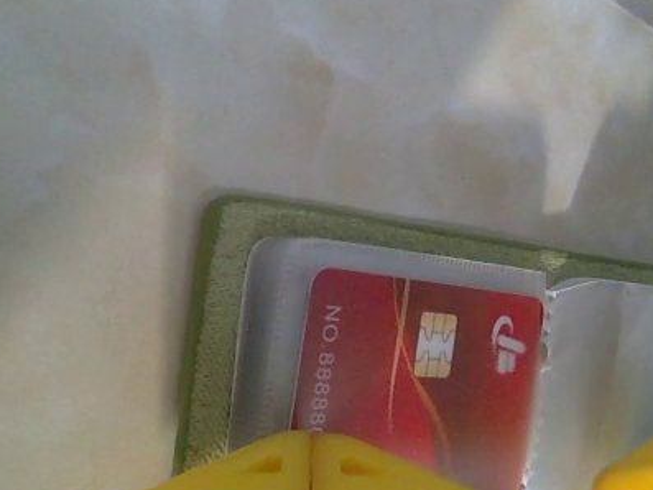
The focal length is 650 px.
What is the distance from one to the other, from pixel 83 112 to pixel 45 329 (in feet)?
0.093

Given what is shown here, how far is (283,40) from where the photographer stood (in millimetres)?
99

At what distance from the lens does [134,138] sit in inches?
3.40

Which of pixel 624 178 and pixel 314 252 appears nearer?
pixel 314 252

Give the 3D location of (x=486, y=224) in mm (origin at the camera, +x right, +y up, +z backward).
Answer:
(32, 4, -131)

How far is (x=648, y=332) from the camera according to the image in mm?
166

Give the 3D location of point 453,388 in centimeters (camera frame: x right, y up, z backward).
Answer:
(2.2, -2.5, -11.2)

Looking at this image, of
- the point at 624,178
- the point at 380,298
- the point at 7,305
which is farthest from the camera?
the point at 624,178

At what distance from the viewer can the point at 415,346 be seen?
0.107m

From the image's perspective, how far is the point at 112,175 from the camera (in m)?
0.085

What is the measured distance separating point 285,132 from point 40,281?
42mm

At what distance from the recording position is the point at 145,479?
9.2 cm

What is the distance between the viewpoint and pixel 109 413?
3.46 inches

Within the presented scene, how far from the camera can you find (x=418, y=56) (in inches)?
4.58

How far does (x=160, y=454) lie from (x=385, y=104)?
6.7 cm

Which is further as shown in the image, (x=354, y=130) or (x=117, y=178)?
(x=354, y=130)

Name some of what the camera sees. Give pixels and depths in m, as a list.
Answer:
- olive-green card holder (211, 324): 0.095 m
- red credit card (423, 357): 0.108 m

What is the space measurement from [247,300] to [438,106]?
0.173 ft
